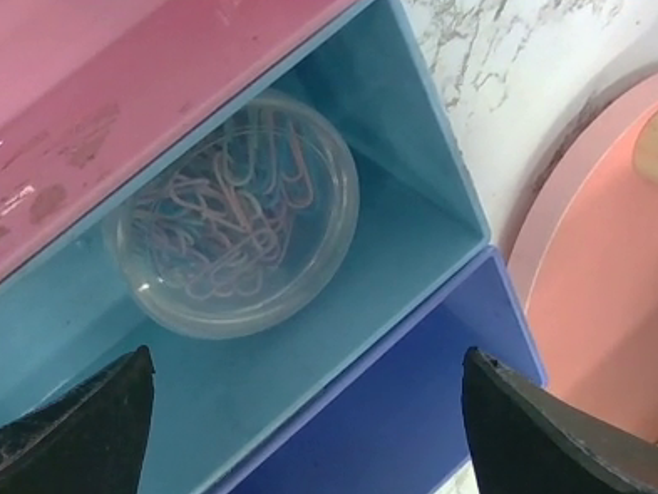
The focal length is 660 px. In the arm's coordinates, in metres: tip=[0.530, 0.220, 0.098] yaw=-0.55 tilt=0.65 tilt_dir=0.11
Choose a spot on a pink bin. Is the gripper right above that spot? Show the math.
Pink bin: at (2, 37)
Going straight down, the gripper lands at: (261, 322)
Gap right in the picture ≈ -0.040 m
Gap up in the picture ≈ 0.066 m
Picture right, in the arm's axes = (cos(yaw), sin(yaw)) = (cos(-0.55), sin(-0.55)) = (0.853, -0.523)
Picture up, in the arm's axes = (-sin(yaw), cos(yaw)) = (0.523, 0.853)
Move = gap right * picture right + gap up * picture up = -0.040 * (0.853, -0.523) + 0.066 * (0.523, 0.853) = (0.000, 0.077) m
Target = tip + move = (0.530, 0.220) + (0.000, 0.077) = (0.530, 0.297) m
Length of the move = sqrt(0.000^2 + 0.077^2) = 0.077 m
Lined up (within 0.02 m)? 0.077 >= 0.02, so no
